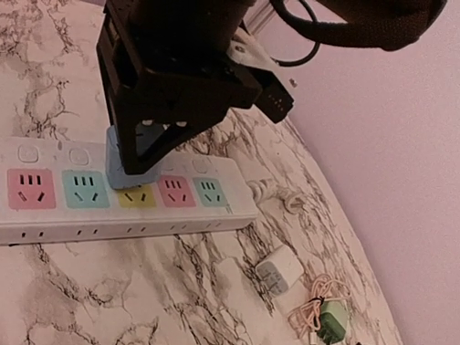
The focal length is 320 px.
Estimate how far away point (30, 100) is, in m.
0.266
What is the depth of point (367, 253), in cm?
54.5
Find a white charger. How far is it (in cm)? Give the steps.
Position in the image: (280, 272)
Opposite edges: (268, 255), (292, 285)
Size in pixels = sqrt((292 - 268)^2 + (285 - 255)^2) = 38 px
Actual size ≈ 4.0 cm
Depth = focal length * actual size / size in pixels = 320 * 4.0 / 38 = 33.7 cm
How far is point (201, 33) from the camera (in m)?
0.133
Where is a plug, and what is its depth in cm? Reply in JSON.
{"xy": [116, 172], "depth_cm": 22.3}
